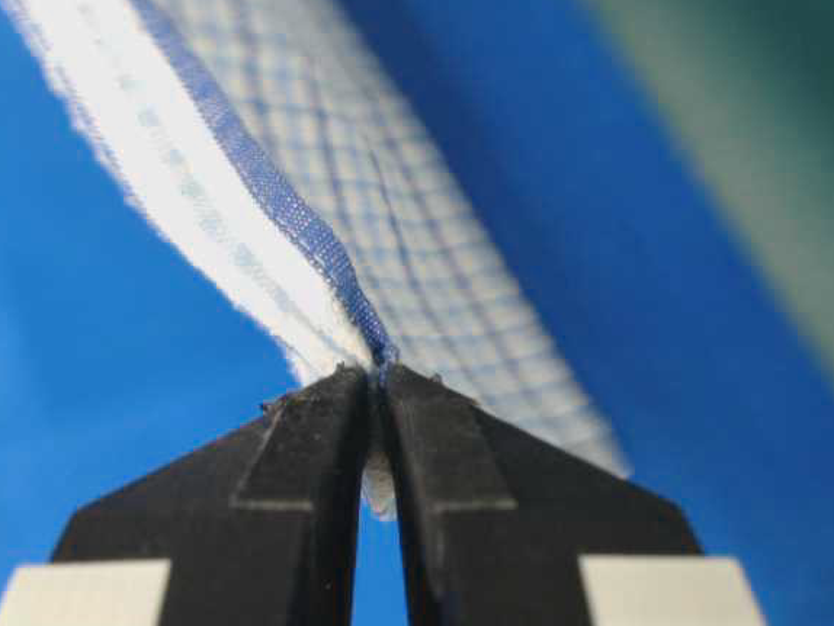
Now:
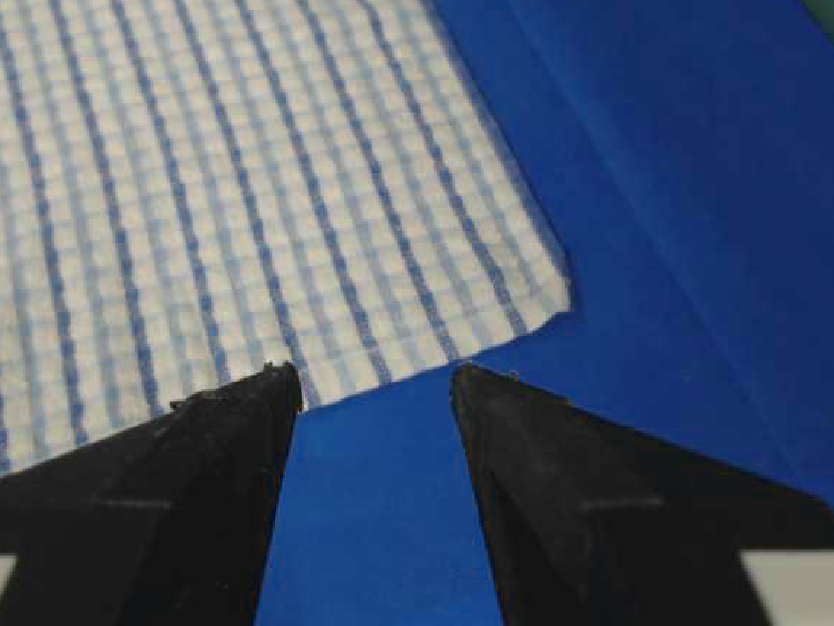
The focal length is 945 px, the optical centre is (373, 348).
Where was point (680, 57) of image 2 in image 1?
[555, 232]
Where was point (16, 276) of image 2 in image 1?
out of view
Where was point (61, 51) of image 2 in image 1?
out of view
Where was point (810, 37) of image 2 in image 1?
[685, 201]
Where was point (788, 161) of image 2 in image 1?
[656, 359]
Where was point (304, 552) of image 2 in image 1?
out of view
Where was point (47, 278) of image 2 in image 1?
out of view
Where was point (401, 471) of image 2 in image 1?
out of view
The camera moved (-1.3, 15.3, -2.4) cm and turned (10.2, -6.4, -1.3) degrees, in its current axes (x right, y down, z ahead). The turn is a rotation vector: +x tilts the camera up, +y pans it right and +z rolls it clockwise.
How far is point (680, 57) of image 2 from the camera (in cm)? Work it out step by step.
In image 1: (555, 232)
Lens distortion: small
Corrected for the turn = (555, 232) rotated by (-10.2, 6.4, 1.3) degrees = (667, 406)
Parallax in y = 406 - 57 = 349 px
Pixels from centre = 406 - 348 = 58 px
Depth = (focal length × move down - pixels from centre × move ahead) / parallax = (945 × 15.3 - 58 × (-2.4)) / 349 = (14458.5 - (-139.2)) / 349 = 14597.7 / 349 = 41.8 cm
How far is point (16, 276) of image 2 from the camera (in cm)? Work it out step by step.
In image 1: out of view, so can't triangulate
Depth by eye ≈ 36.4 cm
